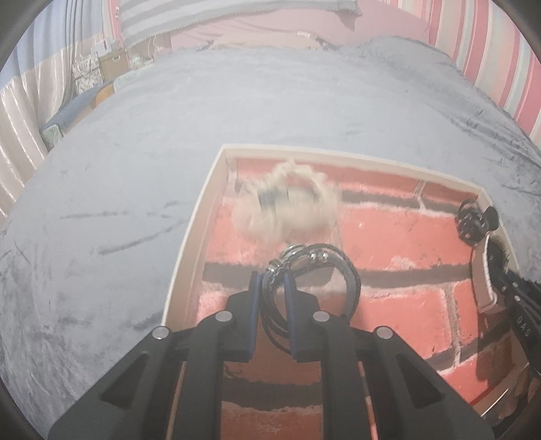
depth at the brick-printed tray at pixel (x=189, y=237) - 0.12 metres
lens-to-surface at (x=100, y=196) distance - 0.19 metres
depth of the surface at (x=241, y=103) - 0.31 metres
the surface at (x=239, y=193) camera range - 0.17 metres
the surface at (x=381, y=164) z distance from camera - 0.17 metres
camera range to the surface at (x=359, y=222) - 0.17 metres
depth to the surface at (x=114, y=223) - 0.16 metres
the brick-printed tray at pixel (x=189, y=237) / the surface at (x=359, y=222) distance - 0.13 metres
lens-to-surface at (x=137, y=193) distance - 0.19 metres
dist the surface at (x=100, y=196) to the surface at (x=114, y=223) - 0.06 metres
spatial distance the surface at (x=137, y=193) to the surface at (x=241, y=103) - 0.23 metres
